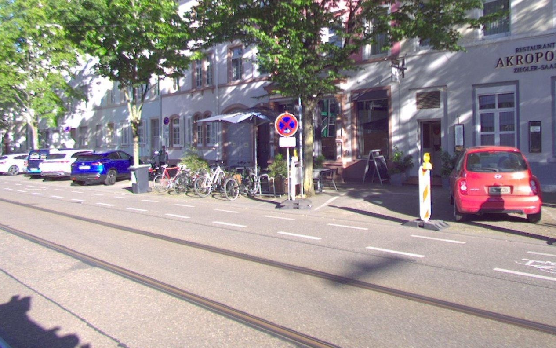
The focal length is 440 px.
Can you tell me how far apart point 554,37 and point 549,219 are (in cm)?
705

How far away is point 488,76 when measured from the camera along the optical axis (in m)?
13.6

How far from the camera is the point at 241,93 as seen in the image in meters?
22.7

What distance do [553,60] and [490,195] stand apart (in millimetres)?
6766

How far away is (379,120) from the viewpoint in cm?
2228

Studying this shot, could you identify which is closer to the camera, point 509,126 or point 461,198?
point 461,198

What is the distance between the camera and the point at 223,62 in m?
23.6

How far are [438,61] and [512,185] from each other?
7.72 metres

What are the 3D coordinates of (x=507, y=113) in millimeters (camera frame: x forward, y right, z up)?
(13731, 7556, 1932)

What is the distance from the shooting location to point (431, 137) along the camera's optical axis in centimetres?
1768

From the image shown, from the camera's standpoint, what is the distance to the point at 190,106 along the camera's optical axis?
2617cm

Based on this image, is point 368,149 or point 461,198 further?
point 368,149

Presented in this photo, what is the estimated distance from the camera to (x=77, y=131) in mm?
38520

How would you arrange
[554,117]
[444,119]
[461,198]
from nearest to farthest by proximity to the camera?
[461,198], [554,117], [444,119]

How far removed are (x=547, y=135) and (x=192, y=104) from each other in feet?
62.3

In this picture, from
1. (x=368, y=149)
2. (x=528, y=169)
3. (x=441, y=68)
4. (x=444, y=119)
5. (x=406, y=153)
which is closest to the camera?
(x=528, y=169)

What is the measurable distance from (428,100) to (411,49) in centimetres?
193

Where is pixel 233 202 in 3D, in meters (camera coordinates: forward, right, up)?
(12.27, -1.19, -0.74)

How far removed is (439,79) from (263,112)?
630cm

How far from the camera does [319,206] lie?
423 inches

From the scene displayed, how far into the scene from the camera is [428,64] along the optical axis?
593 inches

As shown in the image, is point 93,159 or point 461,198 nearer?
point 461,198

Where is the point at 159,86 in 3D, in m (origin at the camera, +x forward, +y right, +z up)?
(28.44, -7.46, 5.44)
